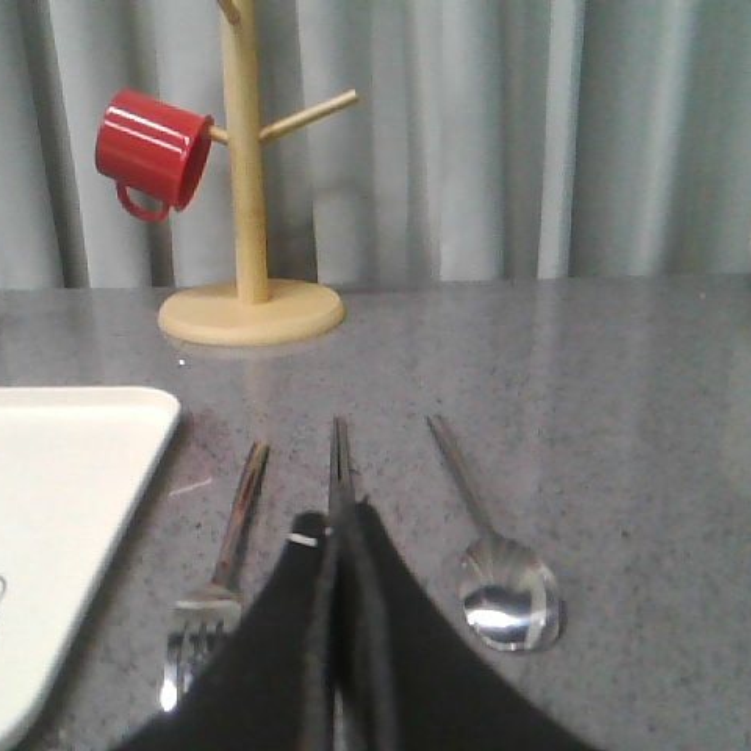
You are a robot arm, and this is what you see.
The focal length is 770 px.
* **end effector approach distance the spoon at [509, 593]:** 6 inches.
* **Own-frame vertical gripper shift toward the spoon at [509, 593]:** Down.
